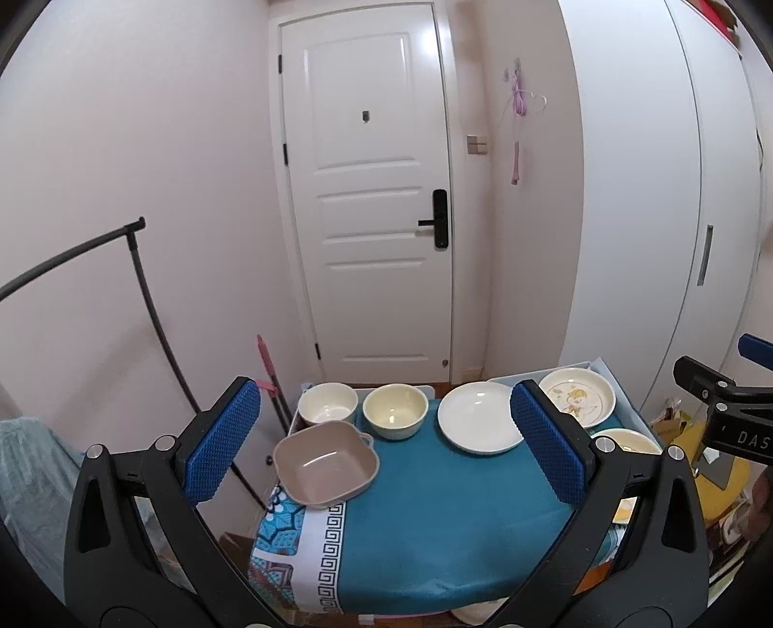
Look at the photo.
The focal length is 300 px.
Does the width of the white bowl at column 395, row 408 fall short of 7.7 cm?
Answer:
no
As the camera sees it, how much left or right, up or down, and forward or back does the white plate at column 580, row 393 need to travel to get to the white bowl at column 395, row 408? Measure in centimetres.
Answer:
41.9 to the left / 1.7 down / 5.0 forward
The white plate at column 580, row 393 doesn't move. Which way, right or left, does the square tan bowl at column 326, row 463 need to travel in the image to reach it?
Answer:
right
